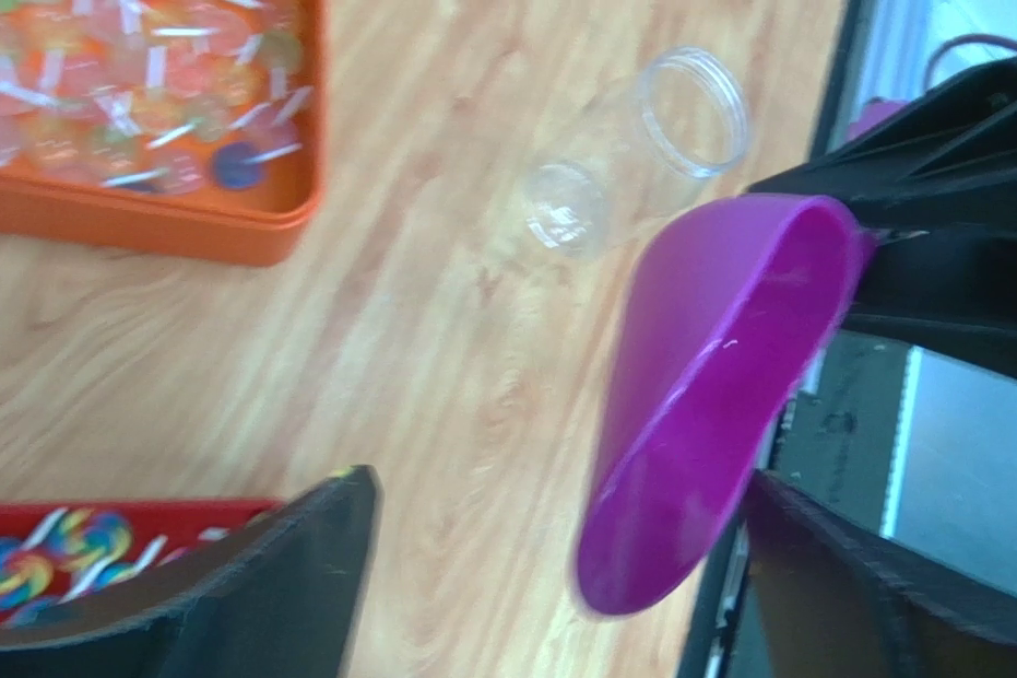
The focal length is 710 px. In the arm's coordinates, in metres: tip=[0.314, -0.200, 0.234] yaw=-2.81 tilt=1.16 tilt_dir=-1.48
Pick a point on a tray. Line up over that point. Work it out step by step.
Tray: at (215, 225)
Spot straight below the gripper: (337, 529)
Gap right in the picture ≈ -0.069 m
Gap up in the picture ≈ 0.121 m
Picture right, in the arm's axes = (cos(yaw), sin(yaw)) = (cos(-2.81), sin(-2.81)) = (-0.946, -0.326)
Picture up, in the arm's axes = (-sin(yaw), cos(yaw)) = (0.326, -0.946)
Move = gap right · picture right + gap up · picture up = -0.069 · (-0.946, -0.326) + 0.121 · (0.326, -0.946) = (0.105, -0.092) m
New position = tip + move = (0.314, -0.200) + (0.105, -0.092) = (0.419, -0.292) m
Distance to move = √(0.105² + (-0.092)²) = 0.140 m
Lined up before the move (within 0.02 m)? 0.140 ≥ 0.02, so no
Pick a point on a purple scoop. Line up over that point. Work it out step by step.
Purple scoop: at (749, 269)
Spot straight below the gripper: (337, 529)
Gap right in the picture ≈ 0.020 m
Gap up in the picture ≈ 0.039 m
Picture right, in the arm's axes = (cos(yaw), sin(yaw)) = (cos(-2.81), sin(-2.81)) = (-0.946, -0.326)
Picture up, in the arm's axes = (-sin(yaw), cos(yaw)) = (0.326, -0.946)
Move = gap right · picture right + gap up · picture up = 0.020 · (-0.946, -0.326) + 0.039 · (0.326, -0.946) = (-0.006, -0.043) m
New position = tip + move = (0.314, -0.200) + (-0.006, -0.043) = (0.308, -0.243) m
Distance to move = √((-0.006)² + (-0.043)²) = 0.043 m
Lined up before the move (within 0.02 m)? 0.043 ≥ 0.02, so no
